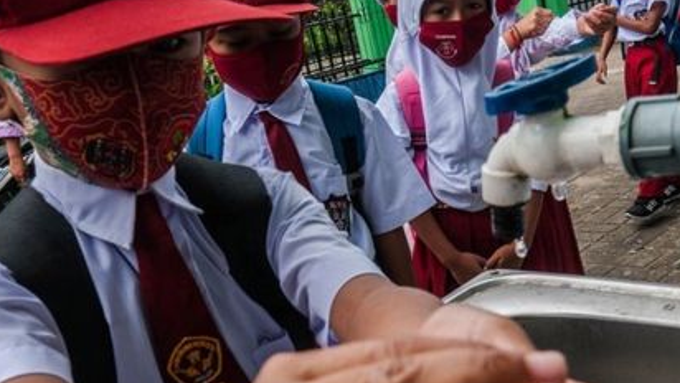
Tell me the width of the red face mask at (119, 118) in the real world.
12.9cm

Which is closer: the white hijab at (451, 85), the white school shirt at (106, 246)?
The white school shirt

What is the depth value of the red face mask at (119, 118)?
71.8cm

